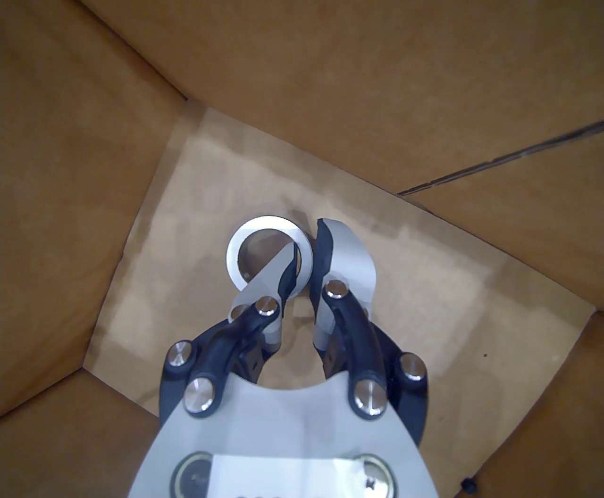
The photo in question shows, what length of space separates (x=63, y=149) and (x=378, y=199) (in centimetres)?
15.3

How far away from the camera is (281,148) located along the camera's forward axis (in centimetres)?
13.7

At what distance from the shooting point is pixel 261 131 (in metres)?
0.14

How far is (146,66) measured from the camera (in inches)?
4.23

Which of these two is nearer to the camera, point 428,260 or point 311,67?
point 311,67

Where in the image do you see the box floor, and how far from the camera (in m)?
[424,283], 0.130 m

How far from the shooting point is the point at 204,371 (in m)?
0.06

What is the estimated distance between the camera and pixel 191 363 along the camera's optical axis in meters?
0.07

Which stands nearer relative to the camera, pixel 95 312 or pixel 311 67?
pixel 311 67

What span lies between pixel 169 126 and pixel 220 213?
6.4cm

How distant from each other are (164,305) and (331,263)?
4.55 inches

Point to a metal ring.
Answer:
(234,256)

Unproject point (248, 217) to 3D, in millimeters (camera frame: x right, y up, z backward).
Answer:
(-28, 14, -140)

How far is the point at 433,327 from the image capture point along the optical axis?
13.0 cm

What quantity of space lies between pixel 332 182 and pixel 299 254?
0.156ft

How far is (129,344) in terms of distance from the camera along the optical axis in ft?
0.49

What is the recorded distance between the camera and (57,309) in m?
0.12

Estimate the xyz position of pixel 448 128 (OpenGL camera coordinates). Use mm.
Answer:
(45, 33, -63)

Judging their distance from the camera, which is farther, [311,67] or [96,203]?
[96,203]
